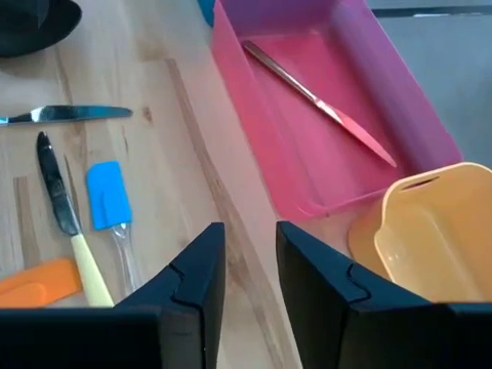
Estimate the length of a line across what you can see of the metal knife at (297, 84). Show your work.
Actual size ≈ 22.2 cm
Opposite edges: (244, 43), (394, 160)
Apparent size = √((394 − 244)² + (160 − 43)²) = 190 px
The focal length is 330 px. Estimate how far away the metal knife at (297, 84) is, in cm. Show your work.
Depth = focal length × actual size ÷ apparent size = 330 × 22.2 ÷ 190 = 38.6 cm
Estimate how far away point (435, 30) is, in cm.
199.4
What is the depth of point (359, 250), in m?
0.307
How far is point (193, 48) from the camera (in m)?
0.388
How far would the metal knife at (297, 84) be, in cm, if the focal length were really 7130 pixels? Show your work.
Depth = focal length × actual size ÷ apparent size = 7130 × 22.2 ÷ 190 = 833.1 cm
